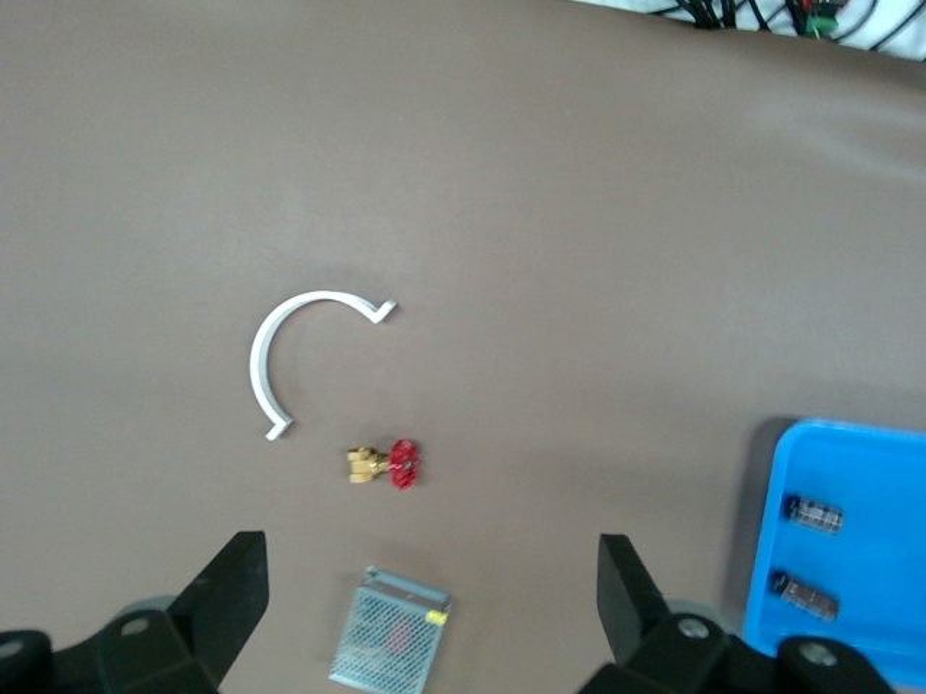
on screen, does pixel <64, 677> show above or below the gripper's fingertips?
In the shot, pixel <64, 677> is below the gripper's fingertips.
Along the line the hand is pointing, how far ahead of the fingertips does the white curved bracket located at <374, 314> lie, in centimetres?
43.6 cm in the pointing direction.
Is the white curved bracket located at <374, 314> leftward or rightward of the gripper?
I'm going with left.
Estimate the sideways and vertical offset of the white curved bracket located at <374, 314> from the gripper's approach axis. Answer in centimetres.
Move the gripper 8.9 cm left and 6.5 cm up.
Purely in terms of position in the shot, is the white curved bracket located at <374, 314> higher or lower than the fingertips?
In the shot, the white curved bracket located at <374, 314> appears higher than the fingertips.
